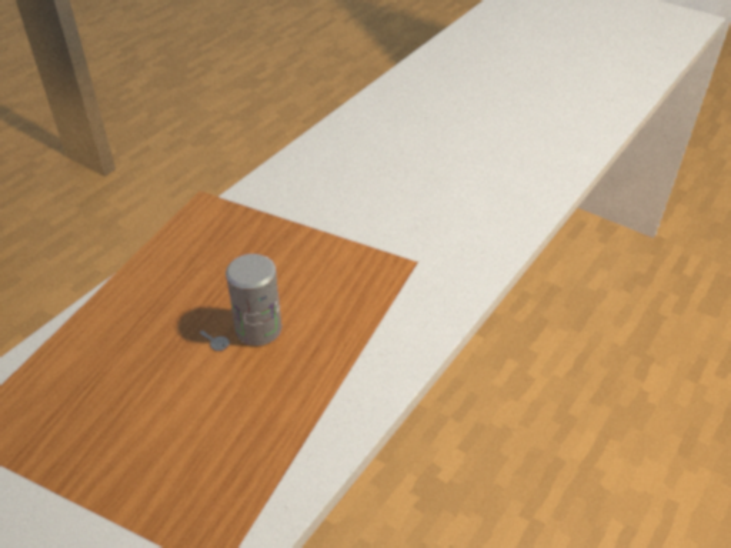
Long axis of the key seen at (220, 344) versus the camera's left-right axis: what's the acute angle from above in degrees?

around 37 degrees

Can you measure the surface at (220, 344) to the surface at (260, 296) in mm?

around 117 mm

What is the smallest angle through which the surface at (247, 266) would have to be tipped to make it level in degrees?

around 0 degrees

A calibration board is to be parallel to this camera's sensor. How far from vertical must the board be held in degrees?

around 44 degrees

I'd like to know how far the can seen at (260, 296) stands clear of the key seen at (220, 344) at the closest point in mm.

around 13 mm

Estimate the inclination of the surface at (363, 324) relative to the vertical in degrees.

around 90 degrees

